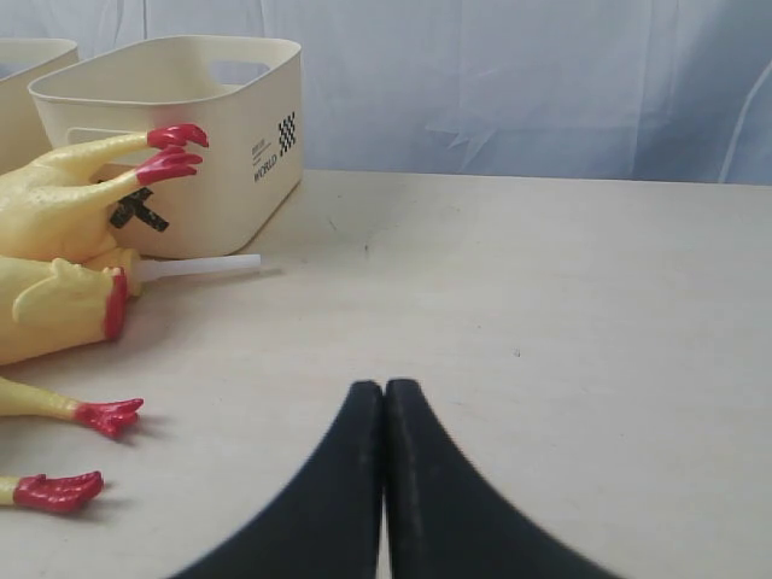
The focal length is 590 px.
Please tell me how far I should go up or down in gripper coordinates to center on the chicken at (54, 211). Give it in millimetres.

38mm down.

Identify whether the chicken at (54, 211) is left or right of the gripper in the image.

Left.

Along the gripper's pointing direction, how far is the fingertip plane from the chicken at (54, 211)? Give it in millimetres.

300mm.

